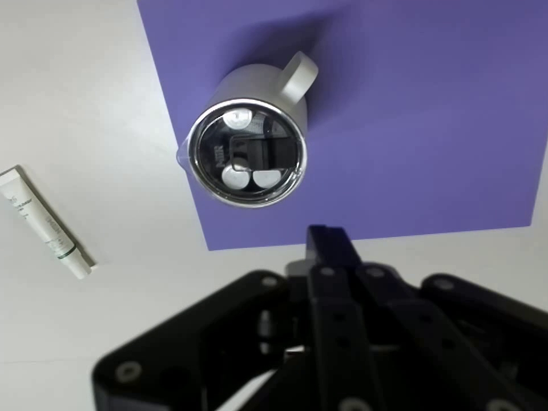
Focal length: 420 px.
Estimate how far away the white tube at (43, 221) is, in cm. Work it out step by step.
Actual span: about 14.2 cm
Opposite edges: (2, 174), (88, 273)
Span in the image = sqrt((88 - 2)^2 + (273 - 174)^2) = 131 px
Depth = focal length * actual span / span in the image = 420 * 14.2 / 131 = 45.5 cm
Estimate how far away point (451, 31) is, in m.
0.326
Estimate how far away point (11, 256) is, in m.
0.511
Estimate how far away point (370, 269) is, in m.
0.130
